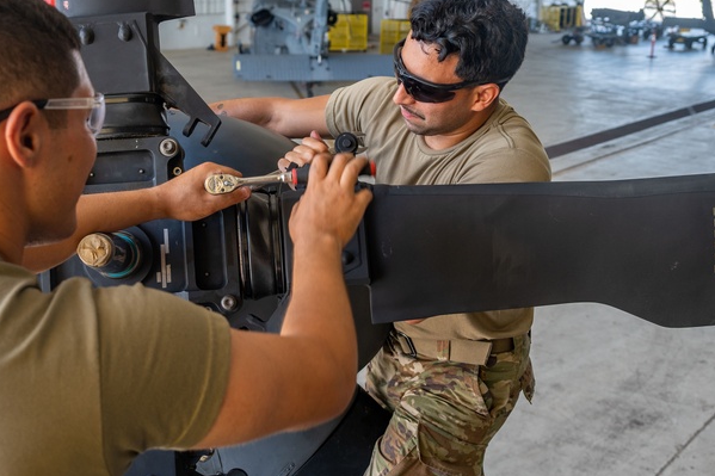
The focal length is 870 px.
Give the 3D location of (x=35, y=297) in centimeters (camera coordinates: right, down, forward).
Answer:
(-41, 8, 111)

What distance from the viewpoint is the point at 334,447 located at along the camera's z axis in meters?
2.30

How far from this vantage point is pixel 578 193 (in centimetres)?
167

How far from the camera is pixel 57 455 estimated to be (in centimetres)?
109

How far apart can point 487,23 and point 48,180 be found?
4.25 ft

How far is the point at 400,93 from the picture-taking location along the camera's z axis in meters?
2.28

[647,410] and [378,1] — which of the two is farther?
[378,1]

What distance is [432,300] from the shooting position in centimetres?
175

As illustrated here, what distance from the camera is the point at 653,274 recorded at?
1693mm

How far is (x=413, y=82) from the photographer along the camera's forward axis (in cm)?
222

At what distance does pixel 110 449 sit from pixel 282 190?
77cm

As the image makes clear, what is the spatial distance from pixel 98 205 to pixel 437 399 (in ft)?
3.16

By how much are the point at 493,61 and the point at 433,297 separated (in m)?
0.75

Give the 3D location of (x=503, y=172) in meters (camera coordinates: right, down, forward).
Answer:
(0.35, -0.16, 2.05)

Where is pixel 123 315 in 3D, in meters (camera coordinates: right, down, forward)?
(-0.30, 0.10, 1.11)

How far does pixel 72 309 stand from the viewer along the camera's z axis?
1.10 meters

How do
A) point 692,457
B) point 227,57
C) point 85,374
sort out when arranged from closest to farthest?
point 85,374 < point 692,457 < point 227,57

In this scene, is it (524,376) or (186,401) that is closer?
(186,401)

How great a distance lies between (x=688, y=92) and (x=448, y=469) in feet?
51.9

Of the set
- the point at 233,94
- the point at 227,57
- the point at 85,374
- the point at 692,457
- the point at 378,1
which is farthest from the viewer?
the point at 378,1

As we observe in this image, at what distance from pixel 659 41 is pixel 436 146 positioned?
26938mm

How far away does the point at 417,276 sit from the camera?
1.73 metres

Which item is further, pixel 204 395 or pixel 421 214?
pixel 421 214
